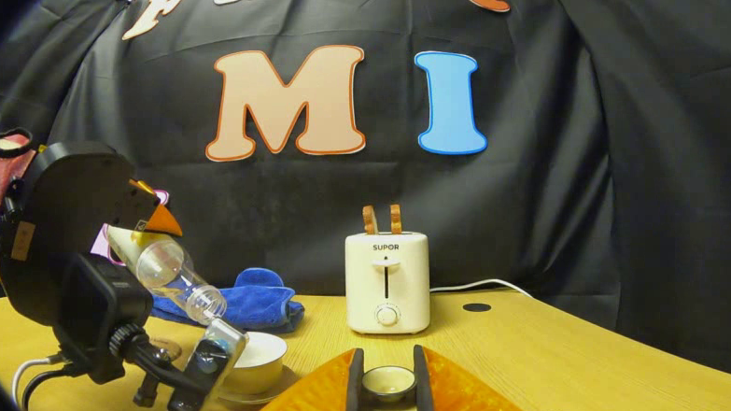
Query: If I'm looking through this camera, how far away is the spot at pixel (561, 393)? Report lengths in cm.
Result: Approx. 18.4 cm
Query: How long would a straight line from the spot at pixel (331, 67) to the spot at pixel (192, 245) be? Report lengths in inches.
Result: Approx. 24.2 in
